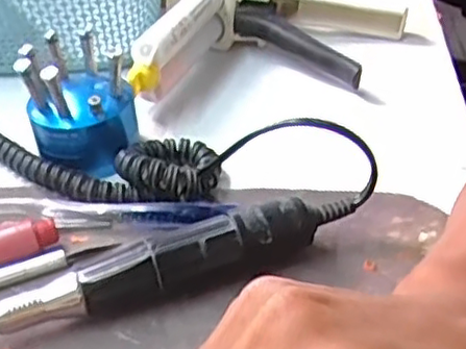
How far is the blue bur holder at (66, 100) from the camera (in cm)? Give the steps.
Edge pixels: (91, 29), (91, 175)
Actual span ≈ 8.2 cm
Span in pixels = 175 − 29 = 146 px
Focal length ≈ 710 px
Depth = focal length × actual span ÷ span in pixels = 710 × 8.2 ÷ 146 = 39.9 cm
